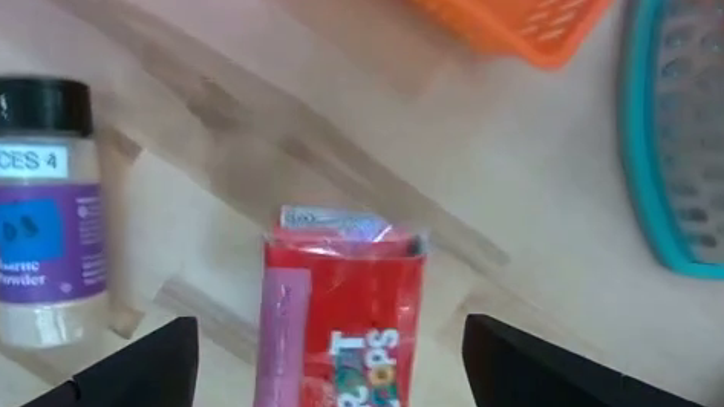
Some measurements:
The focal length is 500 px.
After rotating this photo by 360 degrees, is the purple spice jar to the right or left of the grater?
left

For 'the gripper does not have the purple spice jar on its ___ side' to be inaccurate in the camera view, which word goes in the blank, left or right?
left

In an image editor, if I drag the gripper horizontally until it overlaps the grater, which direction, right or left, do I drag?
right

